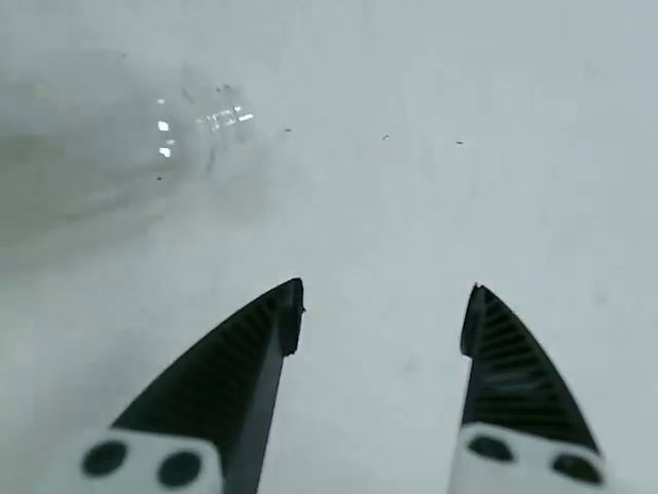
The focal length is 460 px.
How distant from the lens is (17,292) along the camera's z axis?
0.163 meters

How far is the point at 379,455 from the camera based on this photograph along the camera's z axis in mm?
216

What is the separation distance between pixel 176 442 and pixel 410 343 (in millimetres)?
152

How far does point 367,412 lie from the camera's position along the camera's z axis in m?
0.212

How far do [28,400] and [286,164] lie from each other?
129 millimetres

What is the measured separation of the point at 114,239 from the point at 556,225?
0.673ft

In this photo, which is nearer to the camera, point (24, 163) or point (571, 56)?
point (24, 163)

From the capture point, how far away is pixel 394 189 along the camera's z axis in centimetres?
20.6

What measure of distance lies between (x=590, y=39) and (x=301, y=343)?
8.08 inches

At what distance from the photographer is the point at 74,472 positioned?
7.0 centimetres

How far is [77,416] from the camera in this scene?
0.563ft

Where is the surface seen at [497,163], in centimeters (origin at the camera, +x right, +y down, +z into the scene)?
(7.6, -4.0, 22.2)

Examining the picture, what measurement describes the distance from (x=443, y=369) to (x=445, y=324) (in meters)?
0.022

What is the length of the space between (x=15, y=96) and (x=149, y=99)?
43 millimetres

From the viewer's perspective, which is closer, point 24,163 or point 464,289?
point 24,163

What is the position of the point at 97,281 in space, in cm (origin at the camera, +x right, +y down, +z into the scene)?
(-8.8, 1.2, 17.1)

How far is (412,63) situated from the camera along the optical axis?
0.203 metres

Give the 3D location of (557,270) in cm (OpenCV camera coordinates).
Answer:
(11.3, 1.2, 24.1)

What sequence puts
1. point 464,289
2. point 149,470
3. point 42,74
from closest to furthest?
point 149,470 → point 42,74 → point 464,289

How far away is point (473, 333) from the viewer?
11.3 centimetres

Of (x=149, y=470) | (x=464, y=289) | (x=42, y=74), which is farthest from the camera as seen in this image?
(x=464, y=289)

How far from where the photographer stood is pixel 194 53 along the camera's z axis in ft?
0.581
